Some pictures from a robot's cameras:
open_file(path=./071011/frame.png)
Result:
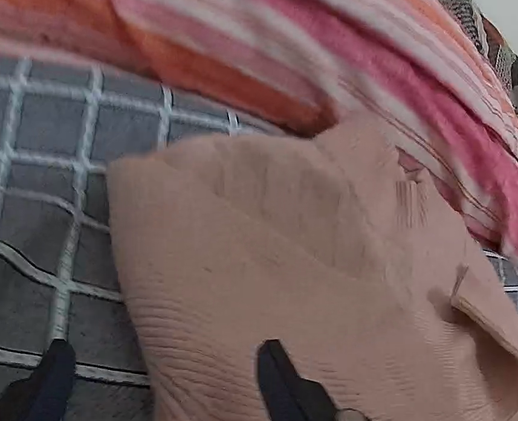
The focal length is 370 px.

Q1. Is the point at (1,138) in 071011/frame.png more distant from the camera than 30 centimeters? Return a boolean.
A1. false

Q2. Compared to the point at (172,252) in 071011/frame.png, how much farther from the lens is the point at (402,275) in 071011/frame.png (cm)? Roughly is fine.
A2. 10

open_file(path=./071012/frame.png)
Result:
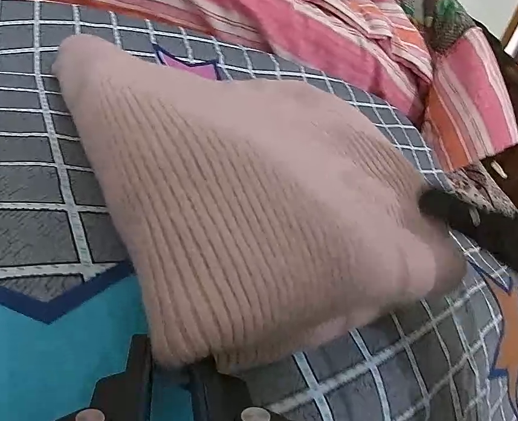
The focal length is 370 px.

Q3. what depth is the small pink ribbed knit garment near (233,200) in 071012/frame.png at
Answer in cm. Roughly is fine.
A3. 14

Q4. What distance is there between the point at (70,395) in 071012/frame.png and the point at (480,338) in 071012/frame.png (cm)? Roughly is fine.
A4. 31

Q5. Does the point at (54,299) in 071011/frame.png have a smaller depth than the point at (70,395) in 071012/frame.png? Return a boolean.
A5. false

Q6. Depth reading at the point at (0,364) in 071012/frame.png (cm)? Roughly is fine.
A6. 9

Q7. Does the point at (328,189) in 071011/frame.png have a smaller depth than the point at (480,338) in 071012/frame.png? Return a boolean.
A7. true

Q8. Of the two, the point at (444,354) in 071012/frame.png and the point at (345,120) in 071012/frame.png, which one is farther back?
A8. point at (345,120) in 071012/frame.png

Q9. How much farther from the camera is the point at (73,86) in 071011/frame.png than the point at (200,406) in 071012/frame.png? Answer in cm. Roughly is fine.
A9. 9

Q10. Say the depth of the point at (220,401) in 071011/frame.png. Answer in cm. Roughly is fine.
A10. 11

